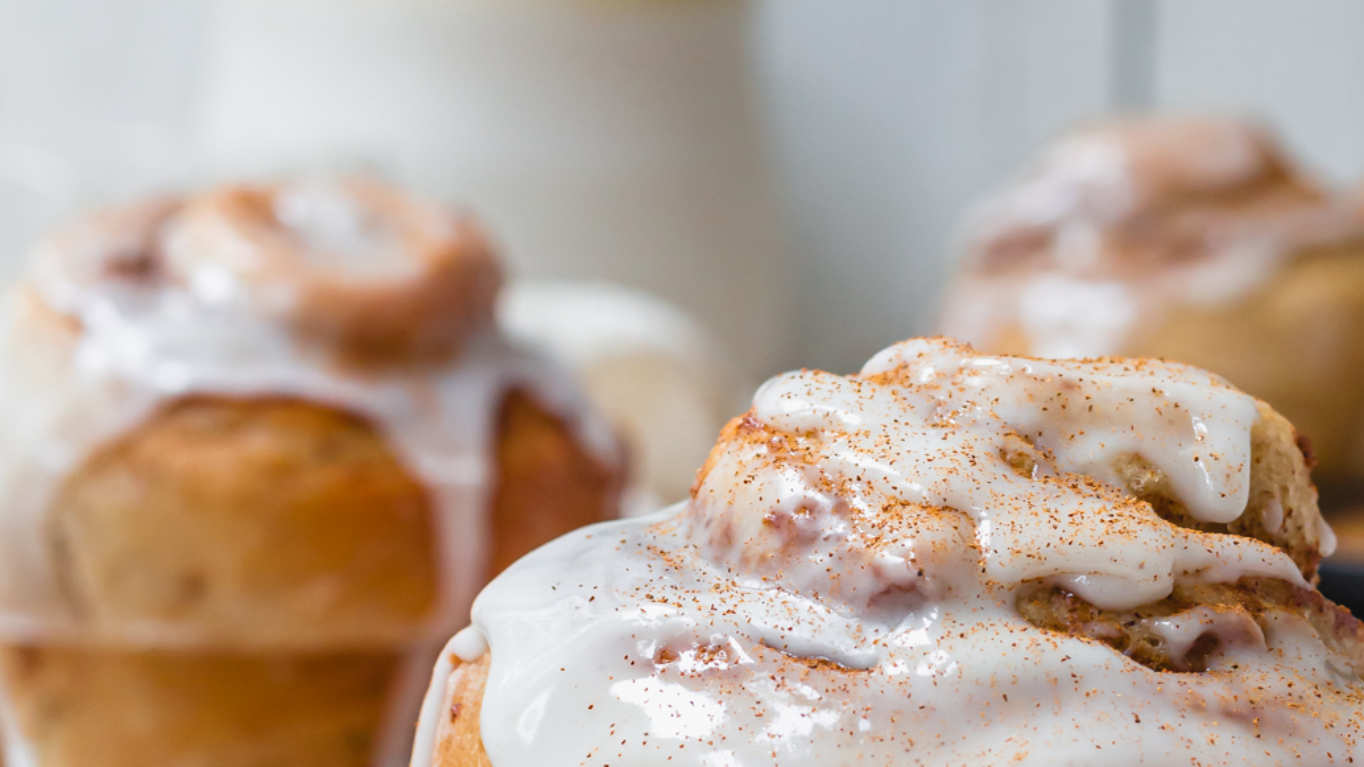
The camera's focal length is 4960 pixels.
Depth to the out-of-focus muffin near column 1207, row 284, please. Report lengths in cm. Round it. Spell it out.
Seventy-seven centimetres.
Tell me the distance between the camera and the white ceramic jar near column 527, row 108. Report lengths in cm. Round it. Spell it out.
Ninety-three centimetres.
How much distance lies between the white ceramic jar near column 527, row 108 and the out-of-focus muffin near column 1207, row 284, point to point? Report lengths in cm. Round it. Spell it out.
Twenty centimetres.
